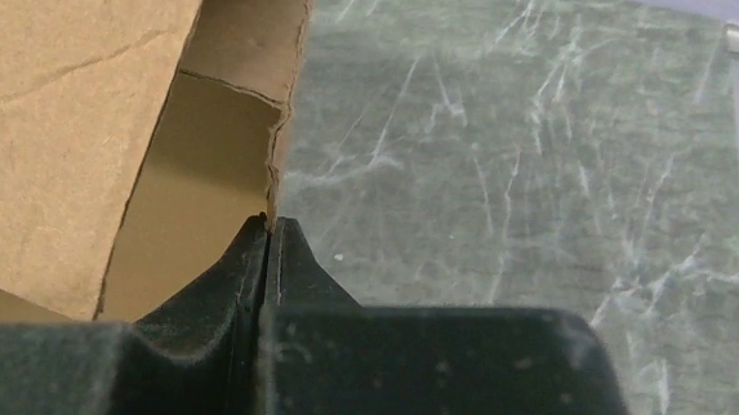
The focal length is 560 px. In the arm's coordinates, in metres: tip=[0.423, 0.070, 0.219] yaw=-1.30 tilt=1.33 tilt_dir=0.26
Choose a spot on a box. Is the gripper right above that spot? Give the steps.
Box: at (22, 26)
Where the gripper would land: (282, 345)
Offset right in the picture ≈ -0.043 m
Offset up in the picture ≈ 0.014 m
Picture right, in the arm's axes = (cos(yaw), sin(yaw)) = (cos(-1.30), sin(-1.30)) = (0.267, -0.964)
Picture up, in the arm's axes = (-sin(yaw), cos(yaw)) = (0.964, 0.267)
Move = offset right * picture right + offset up * picture up = -0.043 * (0.267, -0.964) + 0.014 * (0.964, 0.267) = (0.002, 0.045) m
Goal = tip + move = (0.423, 0.070) + (0.002, 0.045) = (0.425, 0.115) m
Distance to move = sqrt(0.002^2 + 0.045^2) = 0.045 m
Lined up (within 0.02 m)? 0.045 >= 0.02, so no
